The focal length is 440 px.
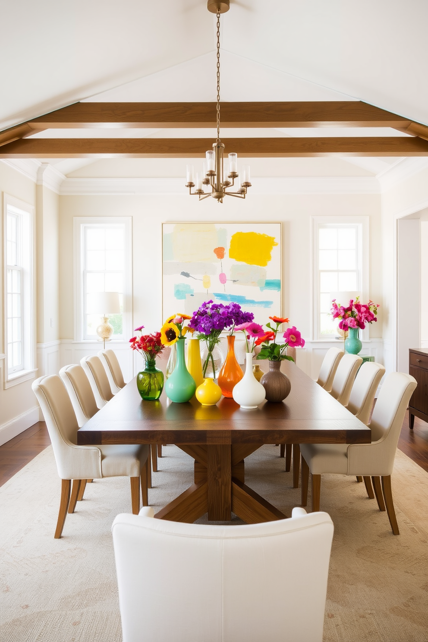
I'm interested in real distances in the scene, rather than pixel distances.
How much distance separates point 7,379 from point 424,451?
3964 mm

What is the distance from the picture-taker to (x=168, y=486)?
3.14 metres

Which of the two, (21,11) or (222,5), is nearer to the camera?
(21,11)

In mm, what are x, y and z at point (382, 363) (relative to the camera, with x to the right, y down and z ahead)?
(2285, 582, 6023)

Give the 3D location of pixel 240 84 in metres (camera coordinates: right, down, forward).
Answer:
(0.27, -2.38, 4.46)

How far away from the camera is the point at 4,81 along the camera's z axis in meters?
3.12

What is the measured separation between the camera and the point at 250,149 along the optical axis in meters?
4.31

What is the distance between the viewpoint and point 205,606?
92 centimetres

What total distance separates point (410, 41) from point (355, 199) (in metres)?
2.95

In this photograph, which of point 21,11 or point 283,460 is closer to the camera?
point 21,11

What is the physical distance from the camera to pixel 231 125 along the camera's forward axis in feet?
12.6

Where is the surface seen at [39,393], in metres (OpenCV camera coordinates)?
(-0.91, 0.38, 2.30)

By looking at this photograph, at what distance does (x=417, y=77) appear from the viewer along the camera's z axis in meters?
3.22

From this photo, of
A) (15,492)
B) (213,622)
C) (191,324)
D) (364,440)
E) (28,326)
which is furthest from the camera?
(28,326)

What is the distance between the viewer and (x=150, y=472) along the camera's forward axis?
309 cm

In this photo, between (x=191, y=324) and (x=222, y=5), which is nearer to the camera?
(x=191, y=324)

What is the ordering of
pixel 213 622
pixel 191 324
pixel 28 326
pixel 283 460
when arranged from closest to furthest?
pixel 213 622
pixel 191 324
pixel 283 460
pixel 28 326

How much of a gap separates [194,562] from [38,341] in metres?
4.69

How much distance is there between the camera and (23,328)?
4926 millimetres

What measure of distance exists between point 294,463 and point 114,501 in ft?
4.00

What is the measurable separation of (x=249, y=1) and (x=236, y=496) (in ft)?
10.6

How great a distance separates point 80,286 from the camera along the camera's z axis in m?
5.77

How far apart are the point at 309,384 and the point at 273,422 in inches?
41.4
